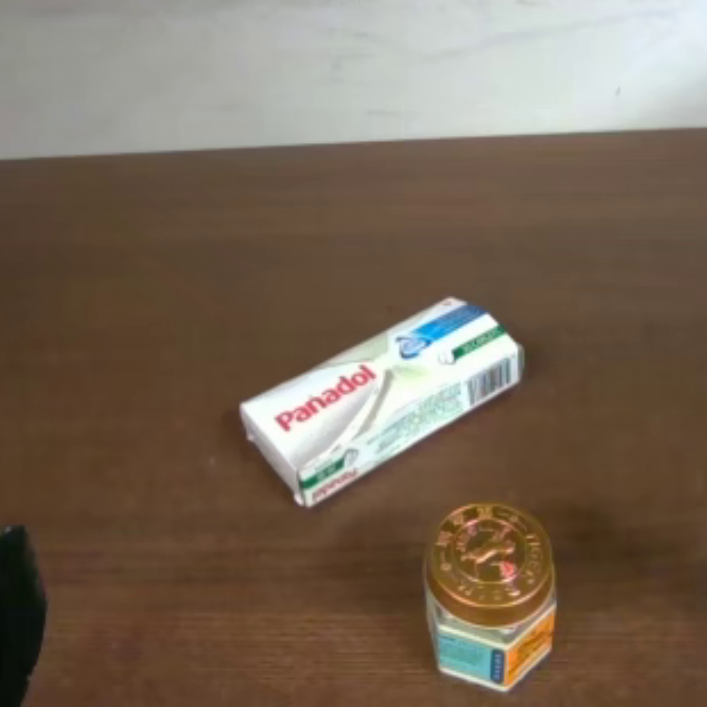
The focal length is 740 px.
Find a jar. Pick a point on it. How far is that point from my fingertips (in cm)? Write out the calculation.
Where the fingertips would meet: at (399, 560), depth ≈ 9.5 cm
Jar: at (486, 559), depth ≈ 22.4 cm
Ahead = object depth − fingertip depth = 22.4 − 9.5 = 12.9 cm
Right of the fingertips ≈ 2.5 cm
Down from the fingertips ≈ 4.5 cm
Distance = √(ahead² + right² + down²) = √(12.9² + 2.5² + 4.5²) = 13.9 cm
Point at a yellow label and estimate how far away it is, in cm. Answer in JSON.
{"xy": [532, 646], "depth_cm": 23.3}
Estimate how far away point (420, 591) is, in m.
0.27
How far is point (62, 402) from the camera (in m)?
0.37
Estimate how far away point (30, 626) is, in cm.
9.3
